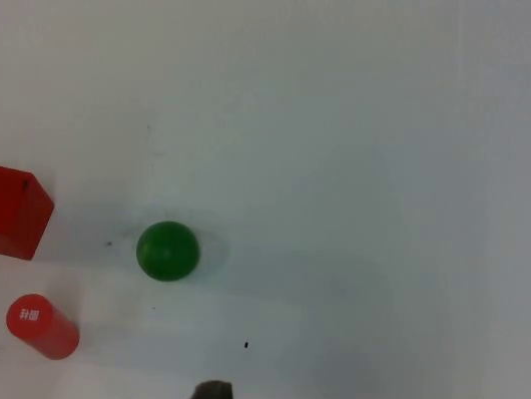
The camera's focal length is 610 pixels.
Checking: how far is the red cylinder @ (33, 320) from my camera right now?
approximately 37.7 centimeters
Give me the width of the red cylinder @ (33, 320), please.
approximately 2.7 centimeters
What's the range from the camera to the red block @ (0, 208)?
approximately 42.1 centimeters
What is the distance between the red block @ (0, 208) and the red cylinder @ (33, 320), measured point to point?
approximately 9.3 centimeters
